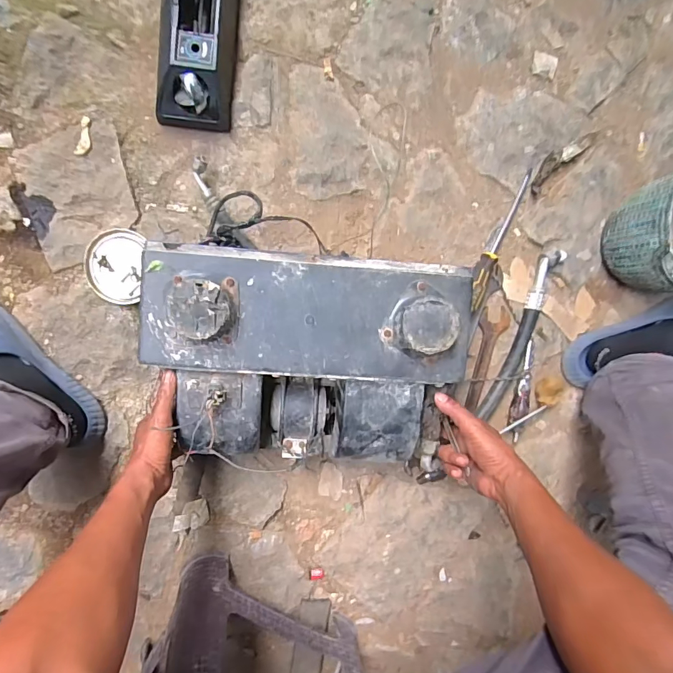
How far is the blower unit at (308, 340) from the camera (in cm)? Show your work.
Edge pixels: (138, 340), (467, 363)
Physical span ≈ 41.3 cm
Span in pixels = √((467 - 138)² + (363 - 340)²) = 330 px
Focal length ≈ 430 px
Depth = focal length × physical span / span in pixels = 430 × 41.3 / 330 = 53.8 cm
